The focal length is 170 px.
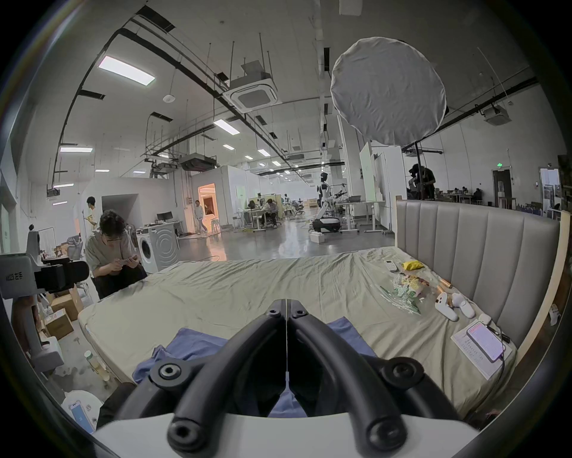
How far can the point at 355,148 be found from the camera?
5.436m

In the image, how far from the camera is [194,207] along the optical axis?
751.6 centimetres

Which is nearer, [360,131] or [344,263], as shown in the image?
[344,263]

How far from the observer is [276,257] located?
2.884m

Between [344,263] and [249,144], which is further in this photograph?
[249,144]

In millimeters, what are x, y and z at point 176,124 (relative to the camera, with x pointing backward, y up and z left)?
(-5428, 4578, 4813)

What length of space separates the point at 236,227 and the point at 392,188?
6.025m

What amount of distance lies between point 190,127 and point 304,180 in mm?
5833

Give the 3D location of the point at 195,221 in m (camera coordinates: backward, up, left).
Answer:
(-7.493, 0.370, 4.407)

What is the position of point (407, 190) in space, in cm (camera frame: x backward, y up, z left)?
(-218.5, 61.3, -190.6)

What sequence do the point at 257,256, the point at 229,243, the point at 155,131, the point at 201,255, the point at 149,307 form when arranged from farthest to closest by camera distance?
the point at 155,131 > the point at 229,243 > the point at 201,255 > the point at 257,256 > the point at 149,307

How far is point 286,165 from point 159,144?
6547 mm

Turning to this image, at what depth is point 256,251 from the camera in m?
3.423

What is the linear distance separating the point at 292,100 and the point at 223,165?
426.0 cm

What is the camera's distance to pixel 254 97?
2865mm

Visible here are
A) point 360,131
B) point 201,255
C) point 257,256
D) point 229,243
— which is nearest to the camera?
point 360,131

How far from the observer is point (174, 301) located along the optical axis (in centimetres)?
69.8

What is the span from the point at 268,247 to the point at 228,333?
3131 mm

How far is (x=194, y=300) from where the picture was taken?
72.1 cm

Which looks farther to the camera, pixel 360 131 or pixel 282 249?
pixel 282 249

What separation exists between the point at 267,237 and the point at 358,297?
13.733 feet

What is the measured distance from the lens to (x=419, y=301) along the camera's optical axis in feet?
1.536

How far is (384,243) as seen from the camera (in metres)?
2.700
